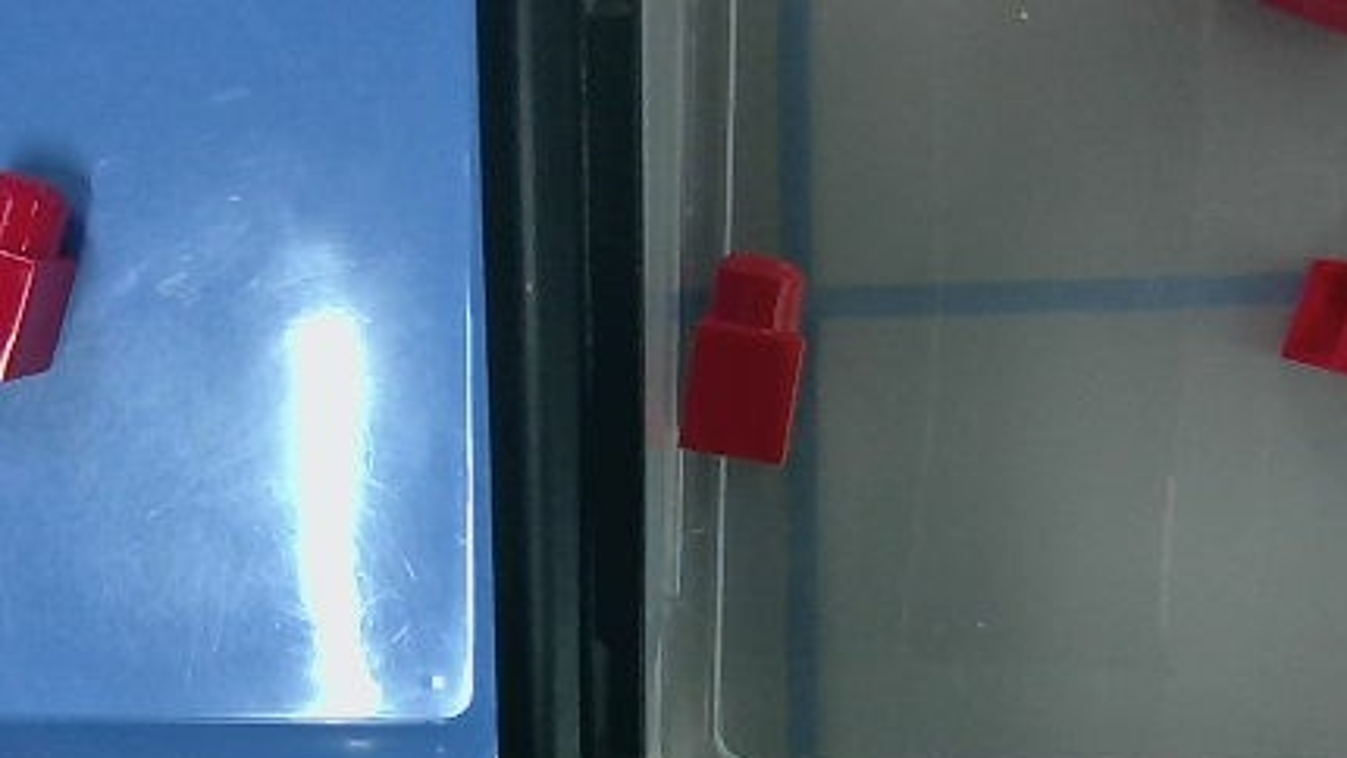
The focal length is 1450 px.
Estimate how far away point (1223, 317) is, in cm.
43.7
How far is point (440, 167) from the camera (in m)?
0.436
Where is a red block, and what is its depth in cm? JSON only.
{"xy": [747, 358], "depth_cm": 40.6}
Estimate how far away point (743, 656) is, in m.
0.458
